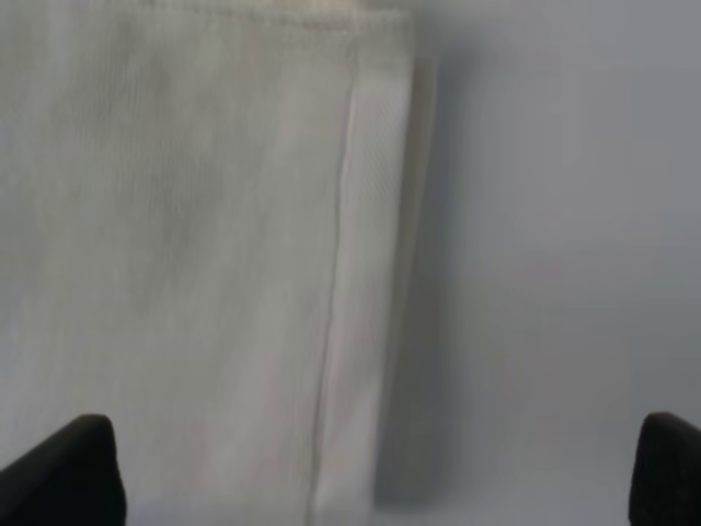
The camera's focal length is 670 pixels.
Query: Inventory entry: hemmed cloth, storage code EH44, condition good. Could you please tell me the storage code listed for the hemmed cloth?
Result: The storage code listed for the hemmed cloth is EH44.
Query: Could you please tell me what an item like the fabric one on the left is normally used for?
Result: Wiping or drying things.
Query: How much distance separates the camera from the terry cloth seen at <187, 252>, in cm?
Result: 21.3
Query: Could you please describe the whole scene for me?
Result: A pale, off-white piece of cloth with a stitched hem lies on a plain light grey surface, covering the left side of the view. The right side is mostly bare, with a soft shadow beside the cloth's edge. Dark gripper fingertips show at the bottom left and bottom right, and the picture is slightly blurry.
Query: Tell me if the point at <647, 182> is beyond 40 cm from the camera. Answer yes or no.
Result: no
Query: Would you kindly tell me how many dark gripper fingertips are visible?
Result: There are two dark gripper fingertips visible.
